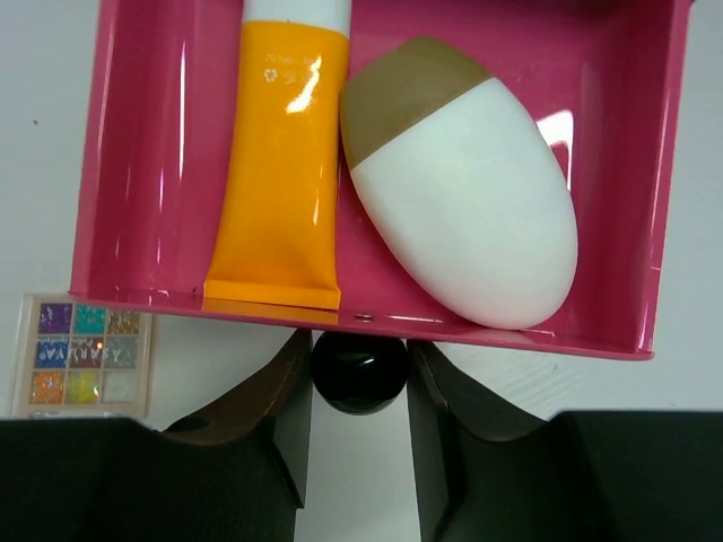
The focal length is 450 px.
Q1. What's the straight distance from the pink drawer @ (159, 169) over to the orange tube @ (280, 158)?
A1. 4.2 centimetres

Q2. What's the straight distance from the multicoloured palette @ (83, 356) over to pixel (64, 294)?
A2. 3.9 centimetres

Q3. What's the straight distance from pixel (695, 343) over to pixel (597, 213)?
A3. 18.7 centimetres

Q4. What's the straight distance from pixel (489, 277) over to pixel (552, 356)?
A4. 15.9 centimetres

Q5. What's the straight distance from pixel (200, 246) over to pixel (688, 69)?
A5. 36.2 centimetres

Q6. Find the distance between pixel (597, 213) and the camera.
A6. 15.6 centimetres

